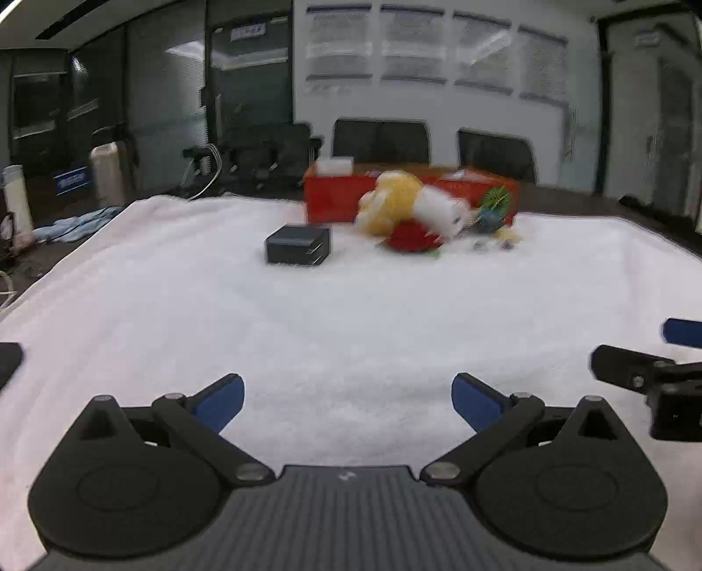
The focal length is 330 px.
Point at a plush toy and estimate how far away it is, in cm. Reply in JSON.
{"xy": [398, 199], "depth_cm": 34.3}
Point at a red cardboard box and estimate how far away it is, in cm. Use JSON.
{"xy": [332, 197], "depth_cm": 43.0}
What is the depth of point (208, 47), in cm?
230.9
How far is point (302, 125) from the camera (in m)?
1.466
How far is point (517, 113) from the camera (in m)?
2.453
